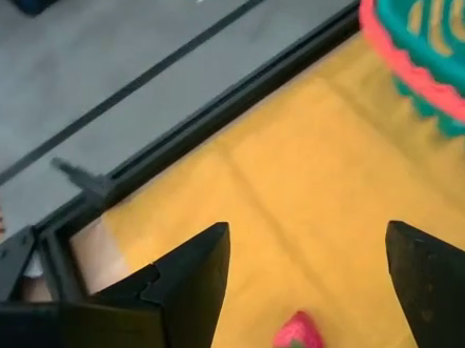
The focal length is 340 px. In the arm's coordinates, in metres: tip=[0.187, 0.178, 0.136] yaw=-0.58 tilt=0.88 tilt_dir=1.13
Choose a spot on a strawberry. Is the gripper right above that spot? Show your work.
Strawberry: pixel (298, 334)
Going straight down, the gripper lands at: (322, 313)
Error right in the image ≈ -0.015 m
Error up in the image ≈ -0.016 m
Image right, in the arm's axes = (cos(yaw), sin(yaw)) = (cos(-0.58), sin(-0.58)) = (0.836, -0.548)
Image up, in the arm's axes = (-sin(yaw), cos(yaw)) = (0.548, 0.836)
Move = error right × image right + error up × image up = -0.015 × (0.836, -0.548) + (-0.016) × (0.548, 0.836) = (-0.021, -0.005) m
Goal = tip + move = (0.187, 0.178) + (-0.021, -0.005) = (0.166, 0.173) m
Distance to move = √((-0.021)² + (-0.005)²) = 0.022 m
Lined up (within 0.02 m)? 0.022 ≥ 0.02, so no
